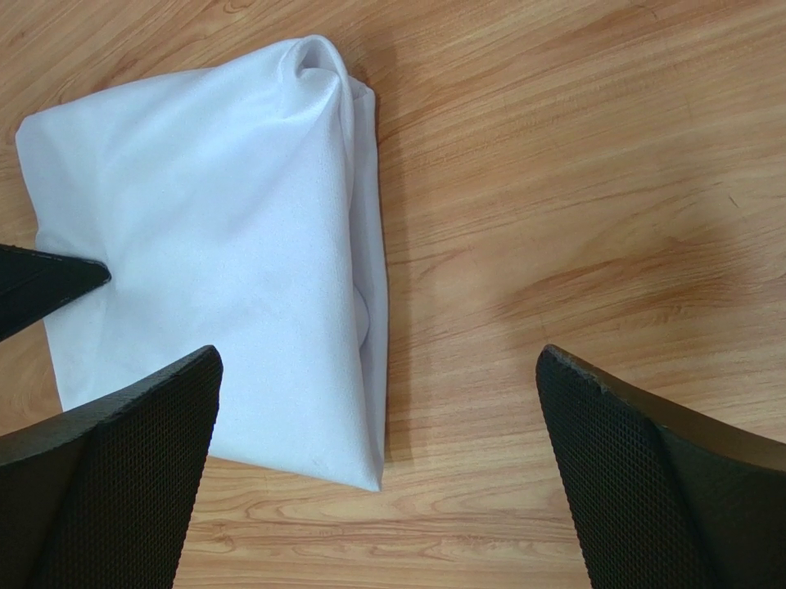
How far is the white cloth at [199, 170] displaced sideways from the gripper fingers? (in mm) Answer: 104 left
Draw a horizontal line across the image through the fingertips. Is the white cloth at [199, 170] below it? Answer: No
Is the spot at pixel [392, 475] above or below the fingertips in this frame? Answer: Below
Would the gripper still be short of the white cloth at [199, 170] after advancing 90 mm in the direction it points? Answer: Yes
